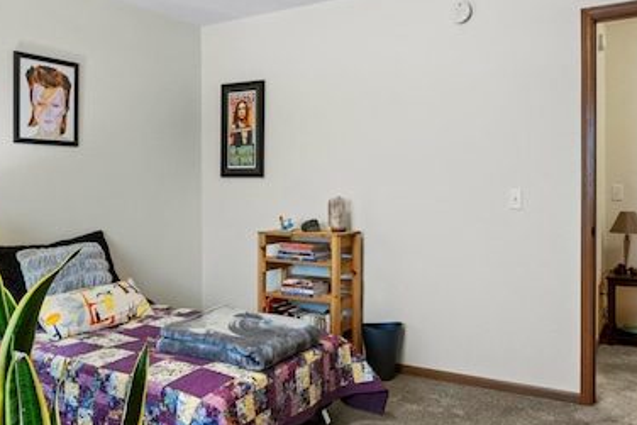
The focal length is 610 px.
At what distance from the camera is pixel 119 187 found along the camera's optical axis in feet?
12.7

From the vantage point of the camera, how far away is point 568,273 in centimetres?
315

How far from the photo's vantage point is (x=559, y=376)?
10.5 feet

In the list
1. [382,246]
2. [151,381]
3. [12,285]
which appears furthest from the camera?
[382,246]

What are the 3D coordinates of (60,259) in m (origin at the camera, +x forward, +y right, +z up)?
(3.12, -1.32, -0.24)

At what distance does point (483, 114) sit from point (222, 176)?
195 centimetres

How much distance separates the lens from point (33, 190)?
133 inches

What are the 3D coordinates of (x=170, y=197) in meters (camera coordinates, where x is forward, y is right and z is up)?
(4.24, -1.03, 0.11)

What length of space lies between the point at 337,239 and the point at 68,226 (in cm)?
158

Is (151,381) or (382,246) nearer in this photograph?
(151,381)

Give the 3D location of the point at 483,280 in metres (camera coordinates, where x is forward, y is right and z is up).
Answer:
(3.40, 0.92, -0.38)

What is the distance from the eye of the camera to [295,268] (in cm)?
395

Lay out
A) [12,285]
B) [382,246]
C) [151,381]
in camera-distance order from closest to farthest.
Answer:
1. [151,381]
2. [12,285]
3. [382,246]

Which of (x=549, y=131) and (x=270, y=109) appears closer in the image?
(x=549, y=131)

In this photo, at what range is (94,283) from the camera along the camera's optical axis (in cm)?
322

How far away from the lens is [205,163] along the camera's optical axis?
14.7 feet

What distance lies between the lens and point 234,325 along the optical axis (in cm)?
270

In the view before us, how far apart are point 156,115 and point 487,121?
219 centimetres

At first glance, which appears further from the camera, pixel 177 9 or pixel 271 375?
pixel 177 9

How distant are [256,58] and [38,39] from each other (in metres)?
1.42

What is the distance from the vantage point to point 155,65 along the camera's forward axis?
4.08m

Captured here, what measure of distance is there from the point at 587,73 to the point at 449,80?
736 mm

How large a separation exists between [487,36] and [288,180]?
1.58m
